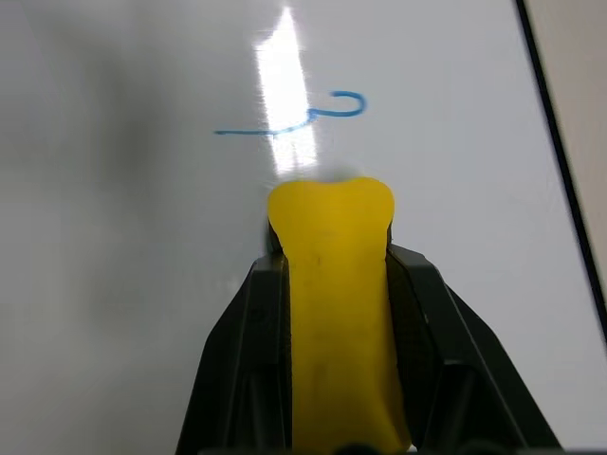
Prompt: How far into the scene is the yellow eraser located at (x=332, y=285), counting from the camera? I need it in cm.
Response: 8.7 cm.

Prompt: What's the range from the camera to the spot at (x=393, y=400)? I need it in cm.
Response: 7.7 cm.

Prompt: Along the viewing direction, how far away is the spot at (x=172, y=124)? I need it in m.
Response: 0.120 m.

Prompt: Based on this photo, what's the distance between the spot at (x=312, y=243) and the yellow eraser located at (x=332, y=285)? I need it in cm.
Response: 1.2 cm.

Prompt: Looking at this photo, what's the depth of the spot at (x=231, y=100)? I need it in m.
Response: 0.123 m.

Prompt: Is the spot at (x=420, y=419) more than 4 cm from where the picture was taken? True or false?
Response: True.

